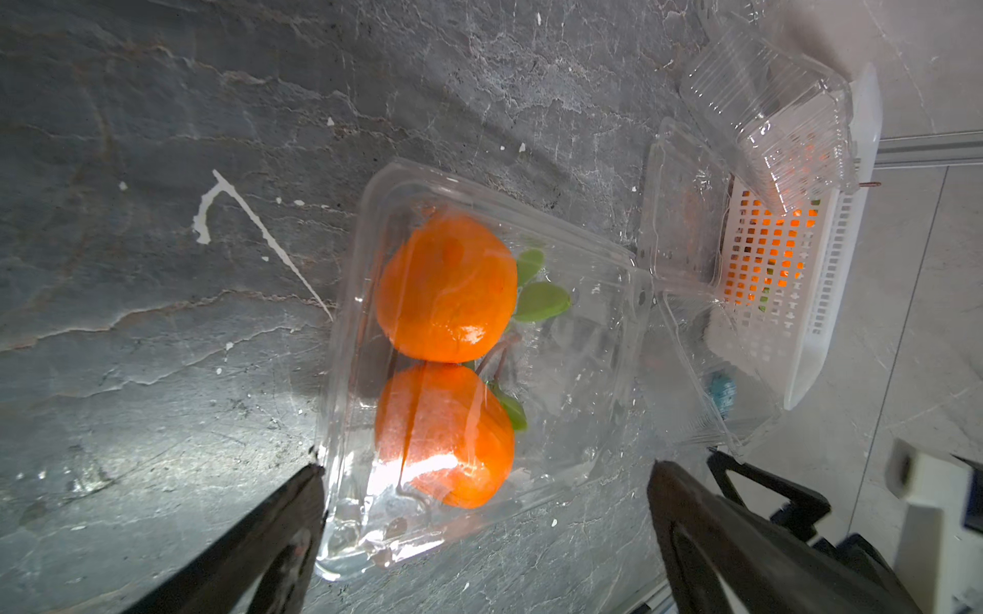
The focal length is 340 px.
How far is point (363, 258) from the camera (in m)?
0.164
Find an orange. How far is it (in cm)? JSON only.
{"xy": [445, 438], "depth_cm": 13.5}
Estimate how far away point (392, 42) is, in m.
0.155
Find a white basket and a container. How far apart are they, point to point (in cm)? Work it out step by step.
White basket: at (786, 257), depth ~ 38.2 cm
Container: at (561, 361), depth ~ 27.8 cm
Difference in the image plane ~ 28.6 cm
Depth difference = 38.2 - 27.8 = 10.4 cm
Distance = sqrt(difference in the image plane**2 + depth difference**2) = sqrt(28.6**2 + 10.4**2) = 30.4 cm
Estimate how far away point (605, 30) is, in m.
0.241
